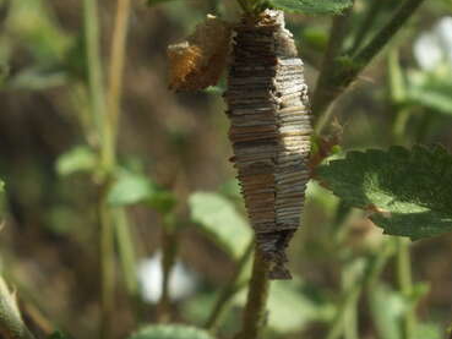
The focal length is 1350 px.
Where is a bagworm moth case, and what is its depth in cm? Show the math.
Pixel: (268, 131)
Endpoints: (263, 14), (278, 278)
Size in pixels = √((278 − 263)² + (278 − 14)²) = 264 px
Actual size ≈ 3.0 cm
Distance from the camera = focal length × actual size / size in pixels = 1350 × 3.0 / 264 = 15.3 cm
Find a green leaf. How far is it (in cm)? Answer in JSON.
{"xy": [404, 189], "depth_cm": 15.6}
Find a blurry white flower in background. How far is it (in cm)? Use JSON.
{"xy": [446, 49], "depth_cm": 24.5}
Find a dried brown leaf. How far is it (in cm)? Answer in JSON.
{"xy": [200, 56], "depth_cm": 15.1}
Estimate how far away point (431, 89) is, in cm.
22.8
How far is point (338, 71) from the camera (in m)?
0.166
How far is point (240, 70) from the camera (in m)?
0.151
